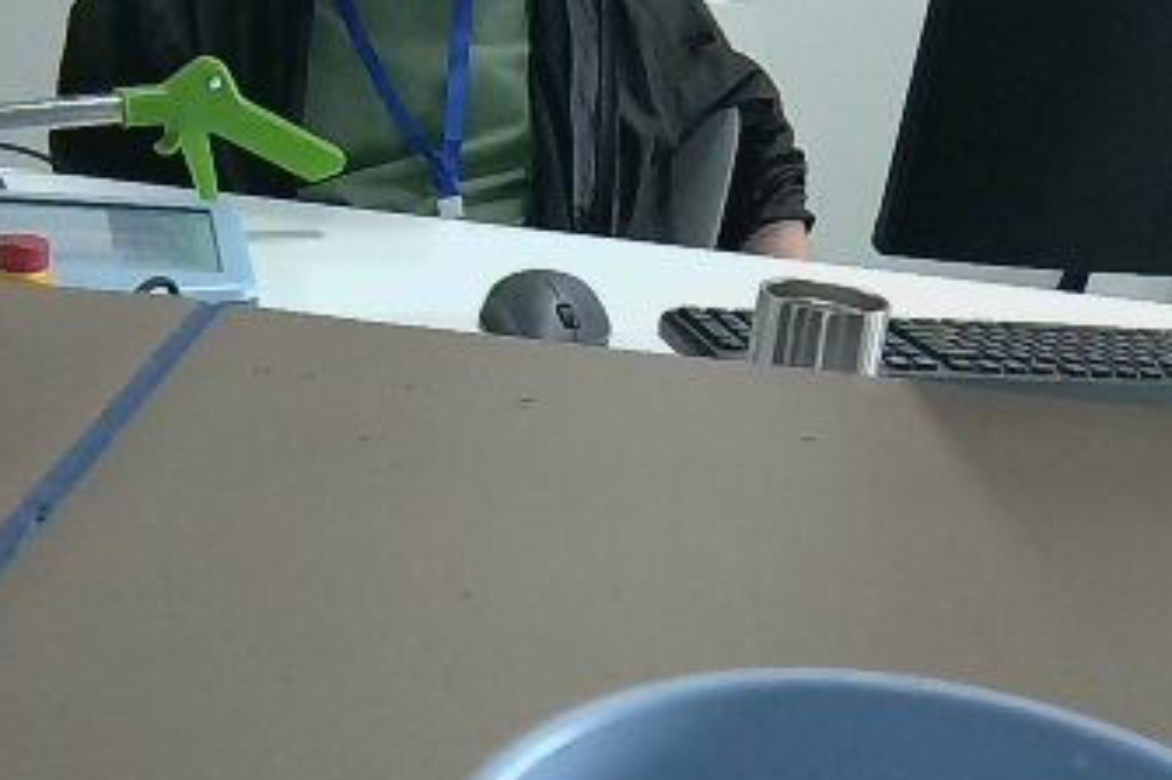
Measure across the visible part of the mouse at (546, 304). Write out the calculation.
Actual span: about 7.4 cm
Edge pixels: (489, 298), (604, 311)
Span in pixels = sqrt((604 - 489)^2 + (311 - 298)^2) = 116 px
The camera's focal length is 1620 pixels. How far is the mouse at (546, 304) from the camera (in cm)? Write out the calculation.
Distance = focal length * actual span / span in pixels = 1620 * 7.4 / 116 = 103.3 cm
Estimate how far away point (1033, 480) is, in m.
0.561
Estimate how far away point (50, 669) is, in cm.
35.4
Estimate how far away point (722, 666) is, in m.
0.399
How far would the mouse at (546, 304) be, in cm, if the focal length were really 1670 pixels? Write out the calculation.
Distance = focal length * actual span / span in pixels = 1670 * 7.4 / 116 = 106.5 cm
